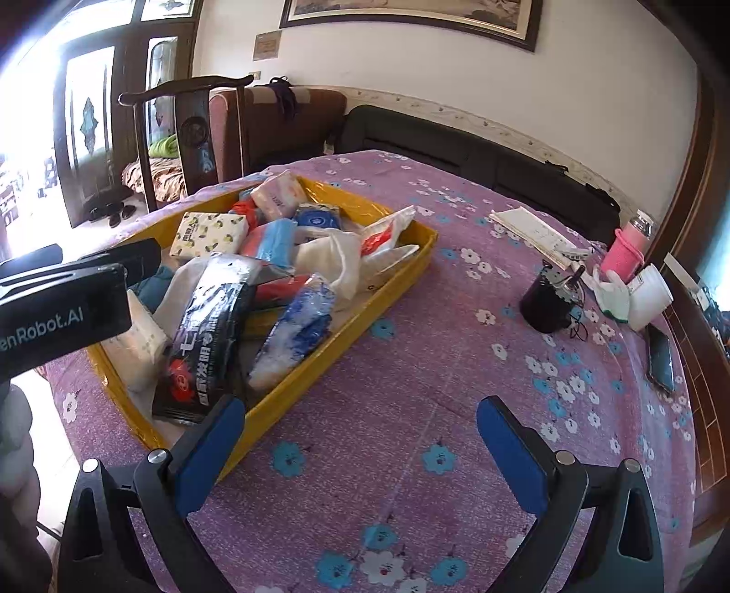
Q: Estimate the real-world distance between point (412, 194) and the purple tablecloth at (410, 365). In centimetres, please.
A: About 39.3 centimetres
Q: Find the real distance, not the image one, between point (305, 343) and point (364, 429). In centimetres, please.
A: About 6.8 centimetres
Q: How far is the purple tablecloth at (410, 365) from where the picture was taken? In centimetres, please.
A: About 21.3 centimetres
Q: What's the range from the camera to point (305, 343)? In centimetres, please.
A: About 15.5 centimetres
